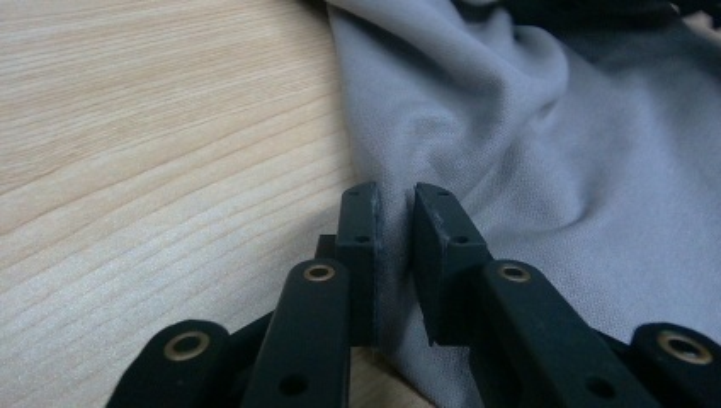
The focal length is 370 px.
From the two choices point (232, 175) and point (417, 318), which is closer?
point (417, 318)

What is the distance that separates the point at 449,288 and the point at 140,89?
127 mm

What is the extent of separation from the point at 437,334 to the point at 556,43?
0.508ft

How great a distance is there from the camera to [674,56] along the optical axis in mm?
178

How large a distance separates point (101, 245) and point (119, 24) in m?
0.10

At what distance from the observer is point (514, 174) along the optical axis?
4.81 inches

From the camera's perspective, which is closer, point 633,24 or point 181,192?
point 181,192

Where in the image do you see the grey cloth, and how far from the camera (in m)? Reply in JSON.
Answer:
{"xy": [527, 153], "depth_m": 0.126}

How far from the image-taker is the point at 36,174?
0.363ft

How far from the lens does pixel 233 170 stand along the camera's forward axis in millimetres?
121

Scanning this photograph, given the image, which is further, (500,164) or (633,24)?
(633,24)

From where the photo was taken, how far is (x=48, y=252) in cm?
9.9

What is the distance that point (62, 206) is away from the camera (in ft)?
0.35

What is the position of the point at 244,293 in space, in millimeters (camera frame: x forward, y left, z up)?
(103, 32, -25)

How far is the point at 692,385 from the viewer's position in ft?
0.16

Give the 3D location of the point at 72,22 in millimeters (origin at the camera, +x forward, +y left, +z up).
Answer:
(145, 114, 72)

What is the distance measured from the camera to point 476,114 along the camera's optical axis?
0.446 feet

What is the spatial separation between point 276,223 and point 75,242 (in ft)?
0.18
